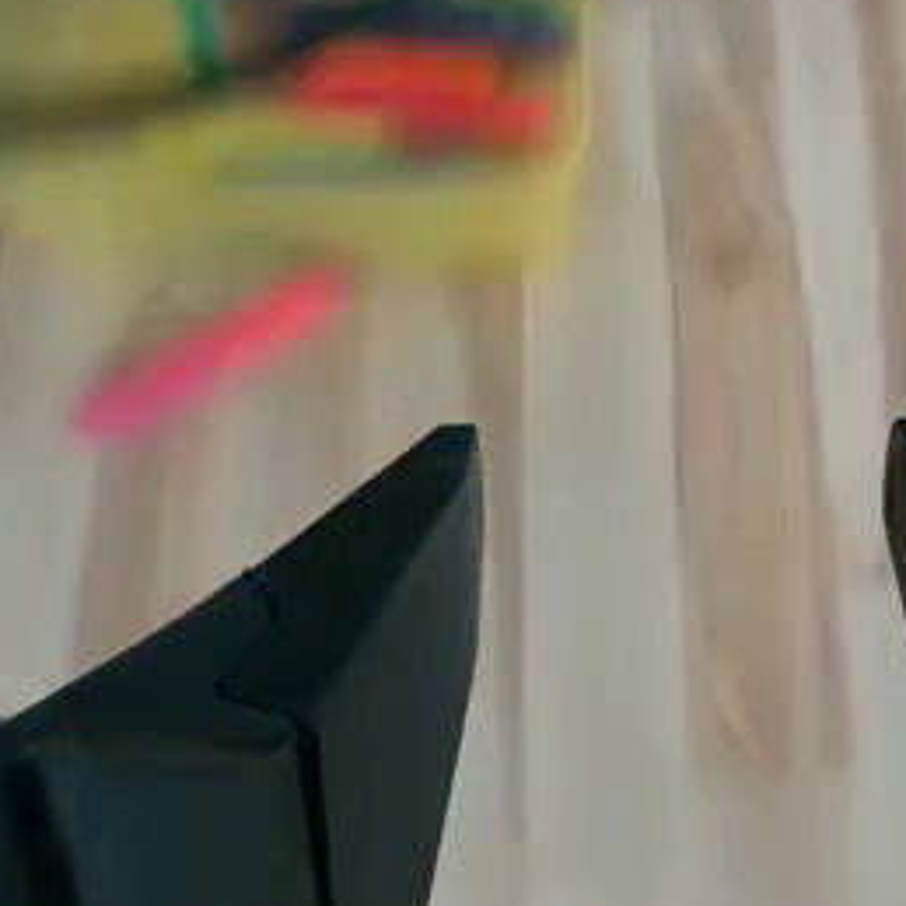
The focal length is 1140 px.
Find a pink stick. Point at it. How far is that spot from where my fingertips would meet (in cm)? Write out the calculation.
Where the fingertips would meet: at (707, 485), depth ≈ 10.9 cm
Pink stick: at (215, 355), depth ≈ 35.0 cm
Ahead = object depth − fingertip depth = 35.0 − 10.9 = 24.1 cm
Right of the fingertips ≈ -12.8 cm
Down from the fingertips ≈ 0.1 cm
Straight-line distance = √(ahead² + right² + down²) = √(24.1² + (-12.8)² + 0.1²) = 27.3 cm
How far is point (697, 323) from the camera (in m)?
0.352
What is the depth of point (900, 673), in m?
0.307
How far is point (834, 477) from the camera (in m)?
0.331
